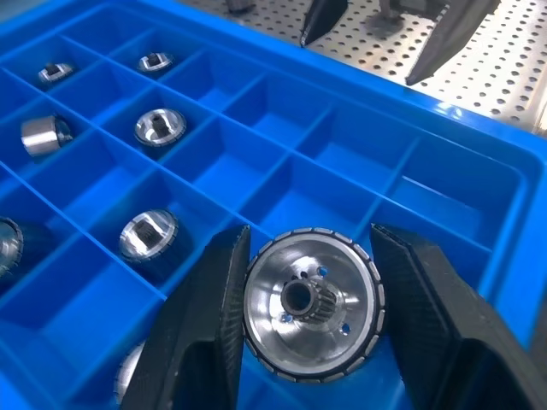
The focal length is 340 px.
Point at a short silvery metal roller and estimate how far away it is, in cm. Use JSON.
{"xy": [160, 128], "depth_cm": 22.0}
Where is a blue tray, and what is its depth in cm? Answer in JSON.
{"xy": [301, 140], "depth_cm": 19.7}
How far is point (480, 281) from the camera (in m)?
0.141
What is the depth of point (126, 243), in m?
0.174
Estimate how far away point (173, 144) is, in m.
0.219
